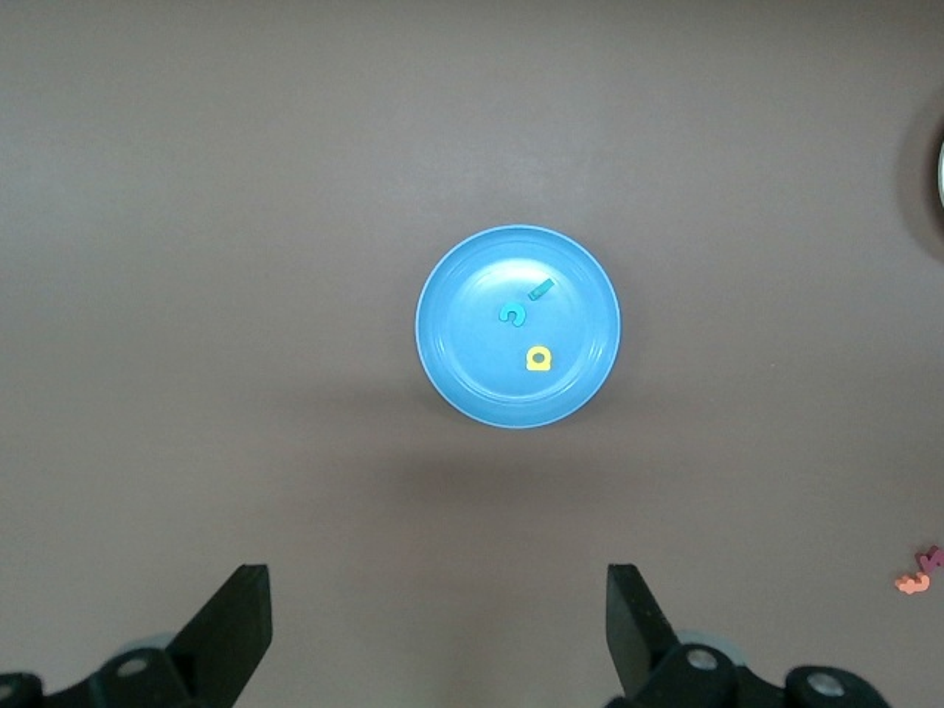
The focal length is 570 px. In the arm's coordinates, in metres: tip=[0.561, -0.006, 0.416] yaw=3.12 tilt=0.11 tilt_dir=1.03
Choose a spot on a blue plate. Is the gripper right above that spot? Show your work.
Blue plate: pixel (519, 309)
Where the gripper would land: (488, 348)
Gap right in the picture ≈ 0.032 m
Gap up in the picture ≈ 0.038 m
Picture right, in the arm's axes = (cos(yaw), sin(yaw)) = (cos(3.12), sin(3.12)) = (-1.000, 0.022)
Picture up, in the arm's axes = (-sin(yaw), cos(yaw)) = (-0.022, -1.000)
Move = gap right × picture right + gap up × picture up = 0.032 × (-1.000, 0.022) + 0.038 × (-0.022, -1.000) = (-0.033, -0.037) m
Goal = tip + move = (0.561, -0.006) + (-0.033, -0.037) = (0.528, -0.043) m
Length of the move = √((-0.033)² + (-0.037)²) = 0.050 m
Lined up (within 0.02 m)? 0.050 ≥ 0.02, so no
